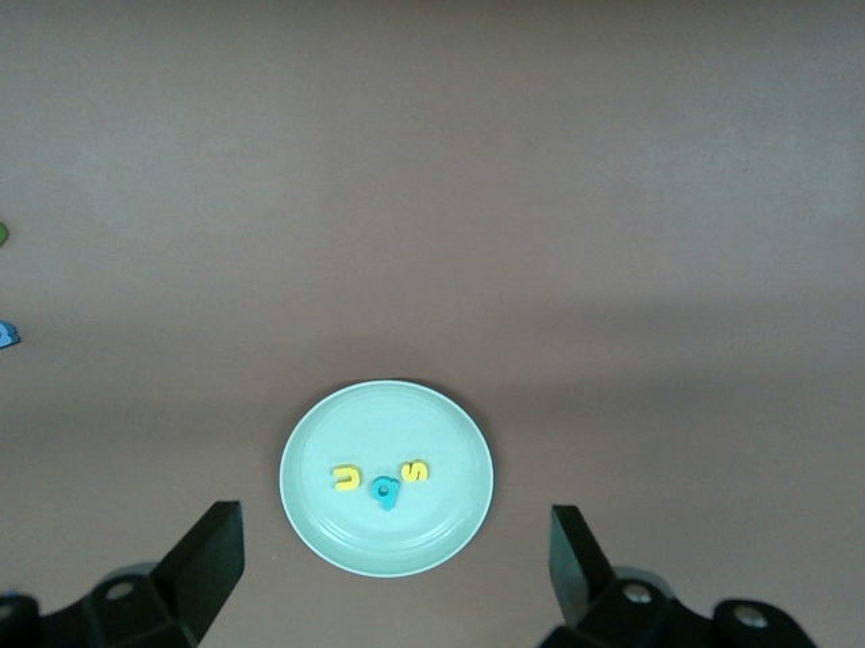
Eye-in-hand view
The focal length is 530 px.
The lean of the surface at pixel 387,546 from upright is 67°.
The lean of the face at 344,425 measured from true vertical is 87°.
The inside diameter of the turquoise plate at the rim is 0.187 m.
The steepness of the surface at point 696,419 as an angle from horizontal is 0°.
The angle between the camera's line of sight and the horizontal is 79°.
